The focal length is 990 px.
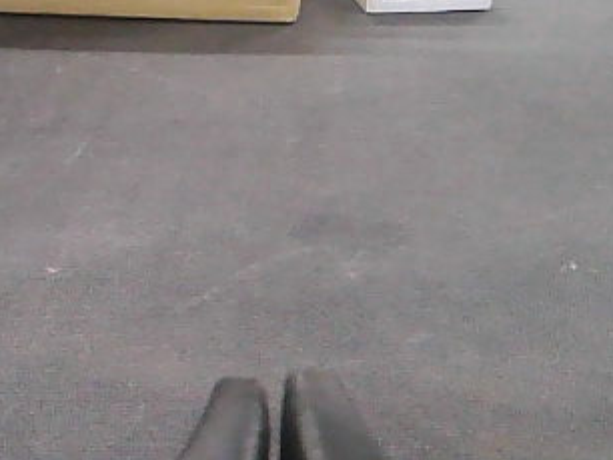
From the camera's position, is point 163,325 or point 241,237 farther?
point 241,237

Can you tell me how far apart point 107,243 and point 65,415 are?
15.7cm

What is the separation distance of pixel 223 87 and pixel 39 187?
0.235 meters

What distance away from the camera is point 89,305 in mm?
487

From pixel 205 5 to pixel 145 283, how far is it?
547 mm

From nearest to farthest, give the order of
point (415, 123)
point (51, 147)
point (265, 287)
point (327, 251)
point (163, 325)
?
point (163, 325) → point (265, 287) → point (327, 251) → point (51, 147) → point (415, 123)

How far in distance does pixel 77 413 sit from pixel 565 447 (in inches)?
7.77

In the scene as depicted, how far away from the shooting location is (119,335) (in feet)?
1.517

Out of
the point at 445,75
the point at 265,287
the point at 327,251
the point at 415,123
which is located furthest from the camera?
the point at 445,75

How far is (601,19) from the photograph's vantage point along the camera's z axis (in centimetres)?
103.7

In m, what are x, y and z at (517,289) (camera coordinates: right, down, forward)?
(0.108, 0.030, 0.512)

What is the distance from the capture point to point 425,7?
3.432 ft

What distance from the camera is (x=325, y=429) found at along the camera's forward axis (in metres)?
0.103

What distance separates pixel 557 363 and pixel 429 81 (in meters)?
0.428

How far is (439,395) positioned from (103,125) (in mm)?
390

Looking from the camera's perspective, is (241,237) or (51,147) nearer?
(241,237)

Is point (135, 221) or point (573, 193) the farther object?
point (573, 193)

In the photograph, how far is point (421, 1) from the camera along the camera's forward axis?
3.421ft

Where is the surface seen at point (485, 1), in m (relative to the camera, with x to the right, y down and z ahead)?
(0.192, -0.246, 1.056)

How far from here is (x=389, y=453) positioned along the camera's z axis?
391 mm

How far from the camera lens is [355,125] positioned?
2.400 feet

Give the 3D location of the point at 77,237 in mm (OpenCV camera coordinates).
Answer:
(-130, 4, 554)

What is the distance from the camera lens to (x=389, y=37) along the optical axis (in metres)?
0.963
